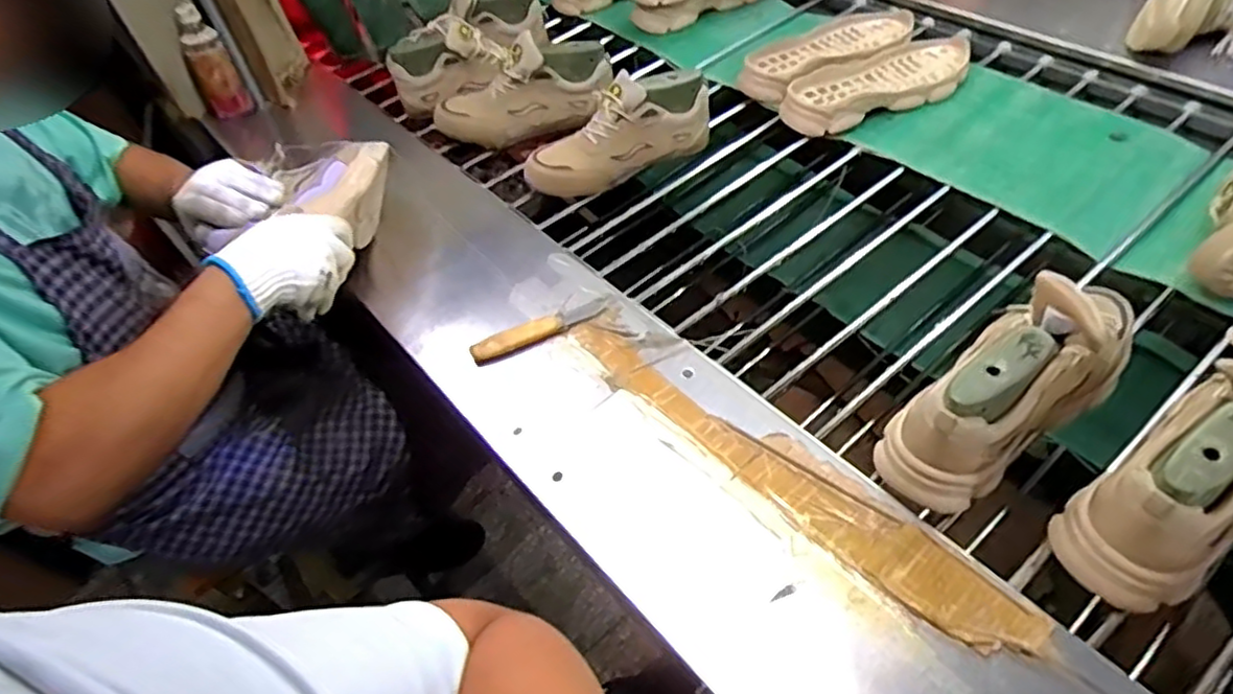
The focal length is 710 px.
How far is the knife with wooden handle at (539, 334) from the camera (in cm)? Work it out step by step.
Endpoints: (471, 356), (610, 300)
Actual size: about 17.5 cm
Size in pixels = sqrt((610 - 471)^2 + (356 - 300)^2) = 150 px
Depth = focal length * actual size / size in pixels = 710 * 17.5 / 150 = 82.8 cm
